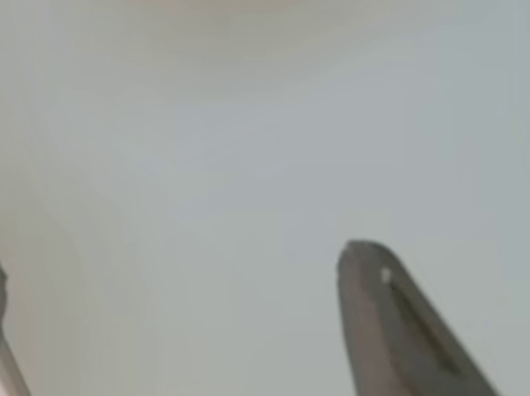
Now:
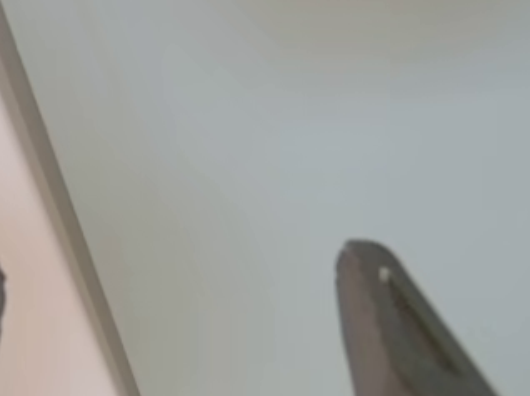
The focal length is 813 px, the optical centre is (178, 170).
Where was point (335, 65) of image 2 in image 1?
[186, 63]
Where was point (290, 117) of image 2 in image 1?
[150, 114]
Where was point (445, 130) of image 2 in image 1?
[291, 117]
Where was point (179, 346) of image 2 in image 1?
[65, 345]
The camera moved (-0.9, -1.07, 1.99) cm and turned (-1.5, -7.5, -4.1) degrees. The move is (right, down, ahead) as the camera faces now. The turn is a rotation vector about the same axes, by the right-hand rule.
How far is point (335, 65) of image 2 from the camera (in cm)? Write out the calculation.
Match in image 1: (186, 63)
Lens distortion: small
Without the rotation = (186, 63) rotated by (1.5, 7.5, 4.1) degrees = (302, 45)
Disparity in x = 302 − 335 = -33 px
Pixels from centre = 302 − 178 = 124 px
Depth = (focal length × move right − pixels from centre × move ahead) ÷ disparity = (813 × (-0.9) − 124 × 1.99) ÷ (-33) = (-731.7 − 246.76) ÷ (-33) = -978.46 ÷ (-33) = 29.7 cm
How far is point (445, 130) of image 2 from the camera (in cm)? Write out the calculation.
Match in image 1: (291, 117)
Lens distortion: small
Without the rotation = (291, 117) rotated by (1.5, 7.5, 4.1) degrees = (407, 106)
Disparity in x = 407 − 445 = -38 px
Pixels from centre = 407 − 178 = 229 px
Depth = (focal length × move right − pixels from centre × move ahead) ÷ disparity = (813 × (-0.9) − 229 × 1.99) ÷ (-38) = (-731.7 − 455.71) ÷ (-38) = -1187.41 ÷ (-38) = 31.2 cm
